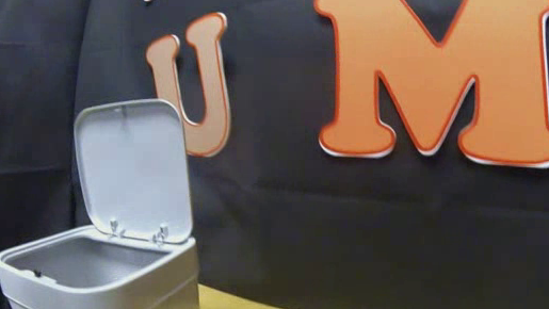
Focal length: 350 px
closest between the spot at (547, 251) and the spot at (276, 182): the spot at (547, 251)
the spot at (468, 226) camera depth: 424 millimetres
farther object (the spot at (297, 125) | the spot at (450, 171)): the spot at (297, 125)
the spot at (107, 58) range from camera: 867 millimetres
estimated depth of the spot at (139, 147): 411 millimetres
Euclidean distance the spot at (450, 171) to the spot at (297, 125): 254 millimetres
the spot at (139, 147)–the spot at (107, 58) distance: 633 millimetres
